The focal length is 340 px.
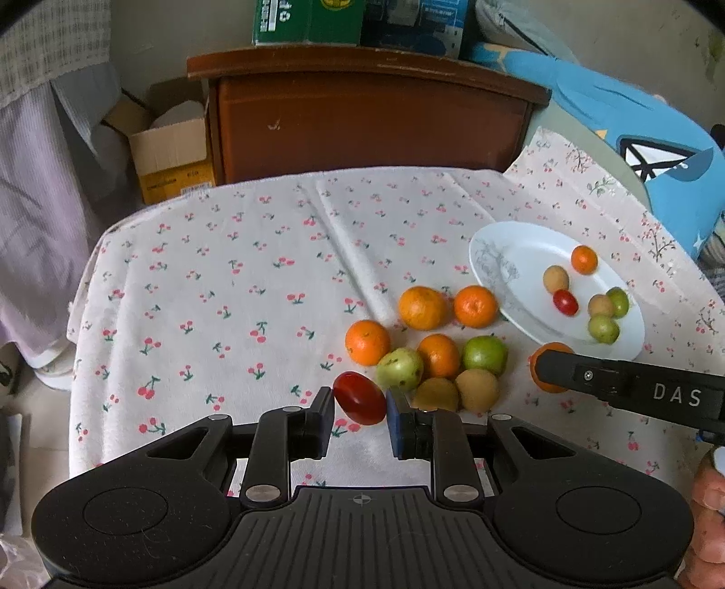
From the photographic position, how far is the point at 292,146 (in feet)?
1.211

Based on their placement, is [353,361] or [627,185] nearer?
[353,361]

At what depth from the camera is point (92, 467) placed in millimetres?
140

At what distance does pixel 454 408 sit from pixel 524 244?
0.240m

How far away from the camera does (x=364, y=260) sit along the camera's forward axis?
297 mm

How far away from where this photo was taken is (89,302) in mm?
229

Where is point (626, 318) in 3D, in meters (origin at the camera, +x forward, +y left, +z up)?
(0.271, -0.271, -0.005)

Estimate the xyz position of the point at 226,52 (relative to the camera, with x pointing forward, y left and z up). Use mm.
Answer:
(248, 140, 266)

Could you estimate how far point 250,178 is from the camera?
1.248ft

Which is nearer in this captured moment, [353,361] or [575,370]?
[575,370]

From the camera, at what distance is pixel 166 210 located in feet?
1.061

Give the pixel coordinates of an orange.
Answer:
(546, 350)

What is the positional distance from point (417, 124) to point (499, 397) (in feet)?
1.170

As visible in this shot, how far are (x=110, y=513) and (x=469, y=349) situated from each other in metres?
0.213

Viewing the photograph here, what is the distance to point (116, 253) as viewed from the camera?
27.2 cm

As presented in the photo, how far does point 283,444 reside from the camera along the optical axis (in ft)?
0.262

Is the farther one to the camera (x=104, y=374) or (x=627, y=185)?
(x=627, y=185)

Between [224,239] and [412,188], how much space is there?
23.7cm
